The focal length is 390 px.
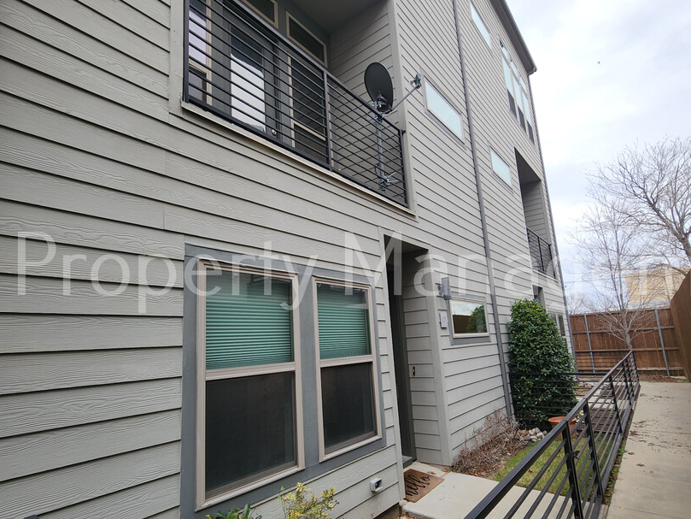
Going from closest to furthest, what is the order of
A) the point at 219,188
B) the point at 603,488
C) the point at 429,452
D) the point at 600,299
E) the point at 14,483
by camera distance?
1. the point at 14,483
2. the point at 219,188
3. the point at 603,488
4. the point at 429,452
5. the point at 600,299

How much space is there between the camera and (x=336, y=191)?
12.3 feet

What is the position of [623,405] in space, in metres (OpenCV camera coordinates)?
(4.81, 2.53, 6.68)

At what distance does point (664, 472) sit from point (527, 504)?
1.63 metres

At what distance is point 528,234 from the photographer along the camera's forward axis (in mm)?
9788

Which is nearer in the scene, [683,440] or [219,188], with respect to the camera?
[219,188]

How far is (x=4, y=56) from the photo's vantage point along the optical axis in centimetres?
187

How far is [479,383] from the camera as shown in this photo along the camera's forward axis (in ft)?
18.4

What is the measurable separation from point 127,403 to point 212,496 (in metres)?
0.78

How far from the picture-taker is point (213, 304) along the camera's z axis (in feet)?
8.20

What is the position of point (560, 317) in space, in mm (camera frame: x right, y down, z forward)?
(6002, 1636, 10863)

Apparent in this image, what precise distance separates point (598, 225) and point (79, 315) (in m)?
19.4

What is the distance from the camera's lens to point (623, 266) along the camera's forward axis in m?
16.0

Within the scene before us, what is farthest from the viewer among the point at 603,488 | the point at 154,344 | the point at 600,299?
the point at 600,299

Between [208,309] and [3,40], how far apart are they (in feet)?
5.47

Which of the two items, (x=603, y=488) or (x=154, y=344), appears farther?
(x=603, y=488)

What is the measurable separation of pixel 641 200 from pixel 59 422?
20246mm

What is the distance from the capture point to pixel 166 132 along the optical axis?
8.05 ft

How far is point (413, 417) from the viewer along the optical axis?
4.83 meters

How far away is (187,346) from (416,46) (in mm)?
5288

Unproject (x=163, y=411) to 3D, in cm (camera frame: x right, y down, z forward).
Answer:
(-99, 83, 208)

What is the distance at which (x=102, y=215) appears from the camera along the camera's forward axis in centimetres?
206

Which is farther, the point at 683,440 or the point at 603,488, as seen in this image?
the point at 683,440
